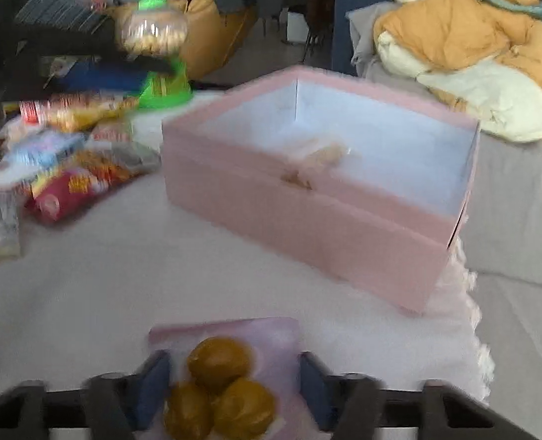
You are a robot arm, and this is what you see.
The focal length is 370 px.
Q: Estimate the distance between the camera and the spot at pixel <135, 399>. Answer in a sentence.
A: Along the camera's viewing axis, the spot at pixel <135, 399> is 3.3 inches out.
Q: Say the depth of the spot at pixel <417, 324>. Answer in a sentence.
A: Judging by eye, the spot at pixel <417, 324> is 7.7 inches from the camera.
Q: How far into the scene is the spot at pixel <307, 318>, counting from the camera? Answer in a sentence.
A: From where the picture was taken, the spot at pixel <307, 318> is about 7.7 inches away.
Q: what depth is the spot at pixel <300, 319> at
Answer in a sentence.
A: The camera is separated from the spot at pixel <300, 319> by 7.7 inches.
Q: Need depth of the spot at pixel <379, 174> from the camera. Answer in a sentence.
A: From where the picture was taken, the spot at pixel <379, 174> is about 12.7 inches away.
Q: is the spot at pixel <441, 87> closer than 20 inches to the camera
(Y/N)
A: N
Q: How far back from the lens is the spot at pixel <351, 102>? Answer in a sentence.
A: The camera sees the spot at pixel <351, 102> at a depth of 14.1 inches.
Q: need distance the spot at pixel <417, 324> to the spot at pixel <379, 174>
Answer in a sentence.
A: Measured point to point, the spot at pixel <417, 324> and the spot at pixel <379, 174> are 6.4 inches apart.
